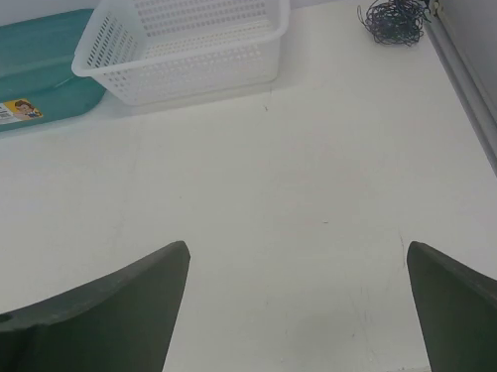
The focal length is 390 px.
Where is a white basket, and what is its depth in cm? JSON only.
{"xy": [202, 31], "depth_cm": 78.9}
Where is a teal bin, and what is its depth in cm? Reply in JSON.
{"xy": [29, 65], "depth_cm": 81.8}
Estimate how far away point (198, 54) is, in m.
0.576
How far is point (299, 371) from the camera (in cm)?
39.4
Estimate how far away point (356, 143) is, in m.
0.559
